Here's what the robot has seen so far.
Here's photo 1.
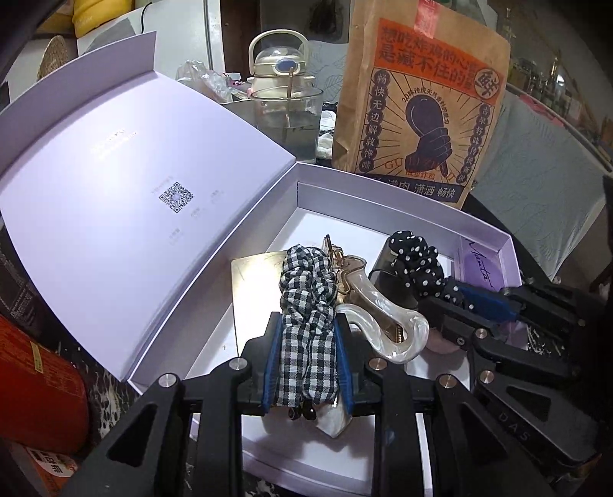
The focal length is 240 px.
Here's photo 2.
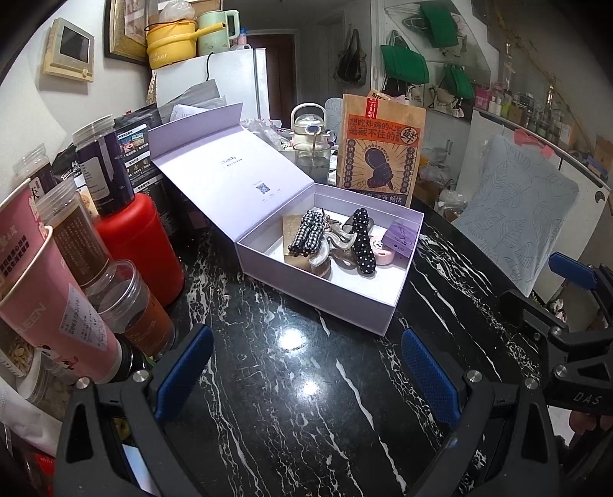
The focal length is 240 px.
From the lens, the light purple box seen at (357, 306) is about 25.5 cm away.
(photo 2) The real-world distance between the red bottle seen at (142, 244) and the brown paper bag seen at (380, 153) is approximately 40.5 cm.
